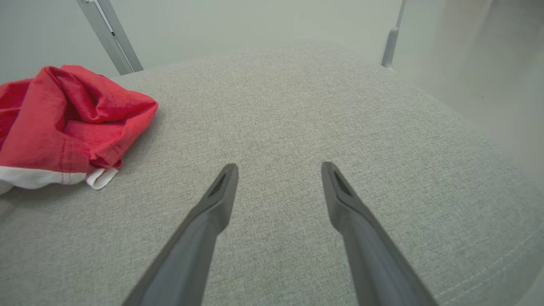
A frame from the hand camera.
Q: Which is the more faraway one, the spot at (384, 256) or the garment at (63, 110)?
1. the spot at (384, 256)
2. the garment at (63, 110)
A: 2
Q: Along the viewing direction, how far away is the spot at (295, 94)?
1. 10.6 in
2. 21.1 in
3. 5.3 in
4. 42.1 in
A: 1
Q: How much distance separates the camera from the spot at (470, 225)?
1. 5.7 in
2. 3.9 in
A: 1
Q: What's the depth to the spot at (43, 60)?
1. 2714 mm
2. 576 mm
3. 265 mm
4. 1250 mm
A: 2
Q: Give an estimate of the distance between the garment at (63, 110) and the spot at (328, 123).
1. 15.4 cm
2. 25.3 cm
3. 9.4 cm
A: 2
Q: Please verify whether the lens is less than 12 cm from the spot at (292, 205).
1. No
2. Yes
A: 1
